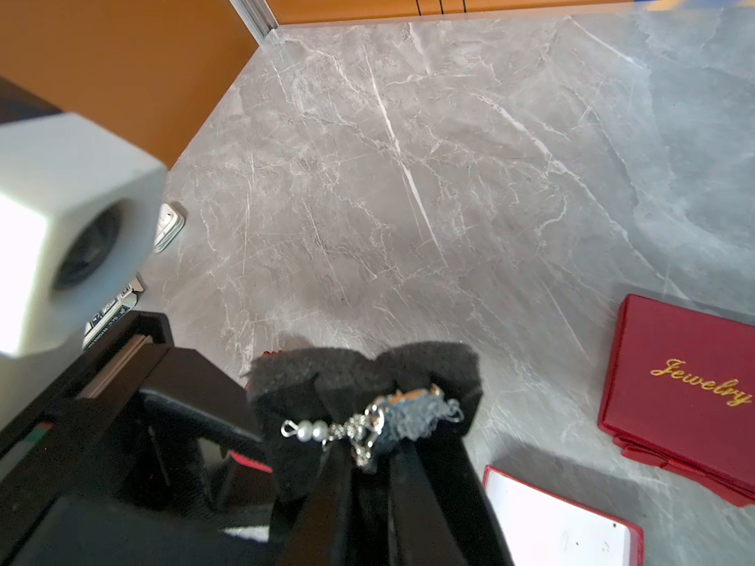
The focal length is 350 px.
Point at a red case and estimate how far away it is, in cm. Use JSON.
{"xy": [666, 415], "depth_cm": 20.9}
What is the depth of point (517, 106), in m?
0.377
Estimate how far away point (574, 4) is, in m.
0.441
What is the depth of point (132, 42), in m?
0.543
